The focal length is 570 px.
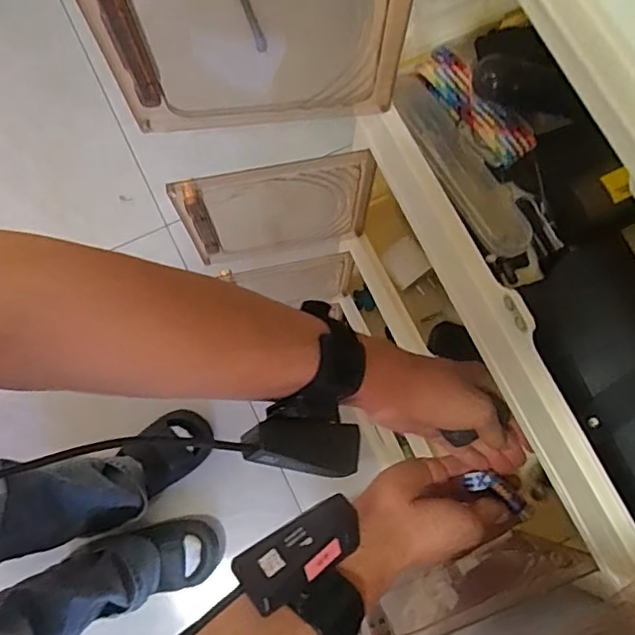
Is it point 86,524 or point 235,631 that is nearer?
point 235,631

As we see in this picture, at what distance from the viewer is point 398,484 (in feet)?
1.334

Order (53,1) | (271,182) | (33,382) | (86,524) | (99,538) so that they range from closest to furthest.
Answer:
(33,382) < (271,182) < (86,524) < (99,538) < (53,1)

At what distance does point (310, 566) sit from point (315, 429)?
3.07 inches

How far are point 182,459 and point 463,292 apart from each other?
2.651 ft

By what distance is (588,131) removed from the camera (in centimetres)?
37.9

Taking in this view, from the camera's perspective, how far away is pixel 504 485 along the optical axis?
0.467 m

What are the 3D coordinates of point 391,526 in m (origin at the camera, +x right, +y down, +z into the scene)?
(0.050, 0.139, 0.379)

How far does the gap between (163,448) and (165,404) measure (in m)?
0.166

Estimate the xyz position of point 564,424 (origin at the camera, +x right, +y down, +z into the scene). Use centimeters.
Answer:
(14.1, 6.1, 32.3)

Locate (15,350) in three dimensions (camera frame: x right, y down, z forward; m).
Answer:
(-0.125, 0.014, 0.236)

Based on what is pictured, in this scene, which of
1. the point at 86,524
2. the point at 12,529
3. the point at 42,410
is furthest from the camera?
the point at 42,410

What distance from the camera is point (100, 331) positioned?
9.96 inches

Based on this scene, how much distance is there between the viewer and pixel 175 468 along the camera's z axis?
1049 mm

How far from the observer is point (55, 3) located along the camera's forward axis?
1347 millimetres

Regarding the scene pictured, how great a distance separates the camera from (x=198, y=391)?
31.0cm

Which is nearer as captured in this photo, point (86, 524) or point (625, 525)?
point (625, 525)

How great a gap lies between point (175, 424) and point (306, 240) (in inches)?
25.69

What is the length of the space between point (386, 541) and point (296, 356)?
14.2cm

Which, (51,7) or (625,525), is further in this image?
(51,7)

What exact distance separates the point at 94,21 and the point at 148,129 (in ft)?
0.272

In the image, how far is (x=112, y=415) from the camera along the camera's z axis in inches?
46.05

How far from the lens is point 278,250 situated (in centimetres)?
55.6
